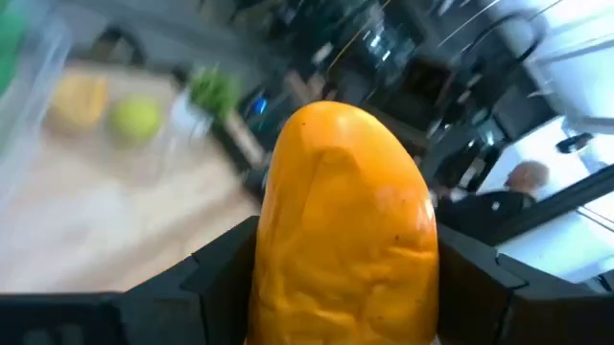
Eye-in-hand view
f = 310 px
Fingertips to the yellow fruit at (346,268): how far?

0.037 m.

